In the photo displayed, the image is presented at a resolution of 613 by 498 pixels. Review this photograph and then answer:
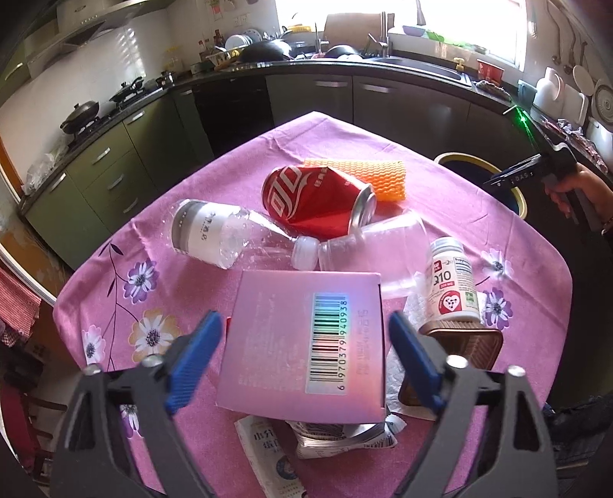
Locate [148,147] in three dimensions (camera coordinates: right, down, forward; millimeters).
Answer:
(-1034, -695, 1204)

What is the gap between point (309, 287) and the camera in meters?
0.117

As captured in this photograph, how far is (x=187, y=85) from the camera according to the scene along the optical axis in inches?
39.75

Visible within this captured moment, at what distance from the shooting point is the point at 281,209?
233 mm

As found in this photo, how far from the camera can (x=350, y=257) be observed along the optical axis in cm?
17.2

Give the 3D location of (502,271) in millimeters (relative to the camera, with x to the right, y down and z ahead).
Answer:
(227, 23, 197)

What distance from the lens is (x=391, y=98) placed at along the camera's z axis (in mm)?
618

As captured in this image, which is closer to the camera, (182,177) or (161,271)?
(161,271)

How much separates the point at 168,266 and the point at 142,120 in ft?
4.840

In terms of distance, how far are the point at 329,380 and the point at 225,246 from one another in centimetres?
15.8

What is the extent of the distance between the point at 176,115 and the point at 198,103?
299mm

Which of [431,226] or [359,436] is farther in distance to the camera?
[431,226]

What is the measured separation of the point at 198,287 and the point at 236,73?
106.3 cm

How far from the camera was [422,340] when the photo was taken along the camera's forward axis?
0.082m

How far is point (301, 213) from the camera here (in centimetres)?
23.0

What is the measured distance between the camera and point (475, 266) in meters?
0.208

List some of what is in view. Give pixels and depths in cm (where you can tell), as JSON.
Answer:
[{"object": "clear plastic cup", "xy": [383, 245]}, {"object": "clear bottle", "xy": [226, 239]}, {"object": "pink box", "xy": [302, 344], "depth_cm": 10.0}, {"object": "orange foam net", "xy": [364, 177]}, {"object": "brown tray", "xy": [467, 344], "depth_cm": 11.4}, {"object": "bin", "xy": [513, 199]}]

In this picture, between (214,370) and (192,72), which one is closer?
(214,370)
